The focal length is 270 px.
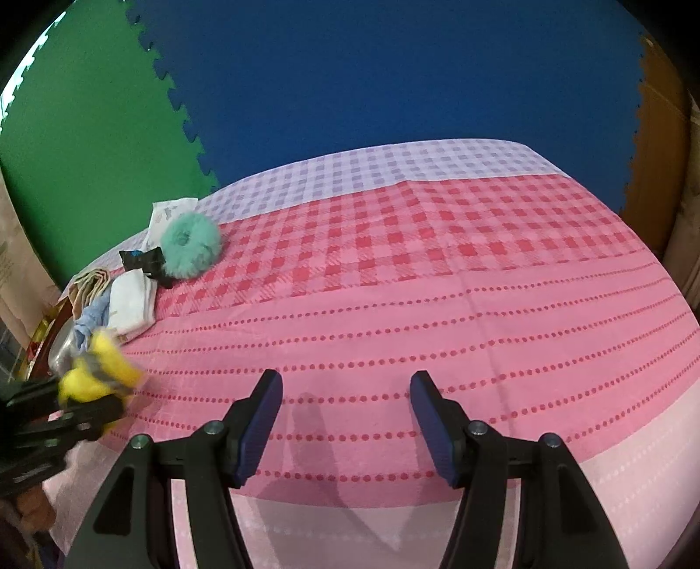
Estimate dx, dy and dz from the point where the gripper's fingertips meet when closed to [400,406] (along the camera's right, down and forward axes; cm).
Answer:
(2.5, 1.3, -1.0)

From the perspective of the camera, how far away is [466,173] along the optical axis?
0.894 ft

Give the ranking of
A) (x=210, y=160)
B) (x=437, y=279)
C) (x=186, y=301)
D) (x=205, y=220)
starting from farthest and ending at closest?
(x=210, y=160), (x=205, y=220), (x=186, y=301), (x=437, y=279)

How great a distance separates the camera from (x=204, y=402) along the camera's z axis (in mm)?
144

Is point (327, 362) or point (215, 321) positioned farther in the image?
point (215, 321)

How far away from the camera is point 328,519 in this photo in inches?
3.51

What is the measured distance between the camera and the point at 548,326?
4.88 inches

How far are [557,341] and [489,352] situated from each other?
0.147 ft

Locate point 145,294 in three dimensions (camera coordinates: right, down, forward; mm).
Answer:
(-205, -7, 224)

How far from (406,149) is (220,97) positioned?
31.8 centimetres

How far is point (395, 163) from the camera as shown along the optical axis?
12.57 inches

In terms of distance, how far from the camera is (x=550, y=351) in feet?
0.375

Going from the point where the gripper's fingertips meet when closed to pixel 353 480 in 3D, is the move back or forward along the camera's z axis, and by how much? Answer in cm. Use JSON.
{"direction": "back", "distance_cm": 3.0}

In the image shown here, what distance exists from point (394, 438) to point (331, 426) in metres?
0.030

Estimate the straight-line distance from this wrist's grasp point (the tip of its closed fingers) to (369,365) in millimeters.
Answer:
15

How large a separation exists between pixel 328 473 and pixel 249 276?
0.552ft

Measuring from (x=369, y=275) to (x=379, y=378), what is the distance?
0.078 metres

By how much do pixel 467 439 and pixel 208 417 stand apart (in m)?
0.139

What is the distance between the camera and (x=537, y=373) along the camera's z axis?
10.9 cm

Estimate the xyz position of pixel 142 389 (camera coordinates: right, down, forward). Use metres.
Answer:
(-0.162, 0.070, 0.163)

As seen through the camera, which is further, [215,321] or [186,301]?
[186,301]

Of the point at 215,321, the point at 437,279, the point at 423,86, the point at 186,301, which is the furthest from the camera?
the point at 423,86

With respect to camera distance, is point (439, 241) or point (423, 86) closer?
point (439, 241)

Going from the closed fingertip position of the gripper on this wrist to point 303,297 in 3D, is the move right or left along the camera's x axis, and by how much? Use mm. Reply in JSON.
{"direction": "left", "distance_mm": 30}

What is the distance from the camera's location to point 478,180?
0.255 meters

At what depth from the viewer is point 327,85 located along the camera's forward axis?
0.315 m

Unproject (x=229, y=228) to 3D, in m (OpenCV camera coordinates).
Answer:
(-0.141, -0.089, 0.302)
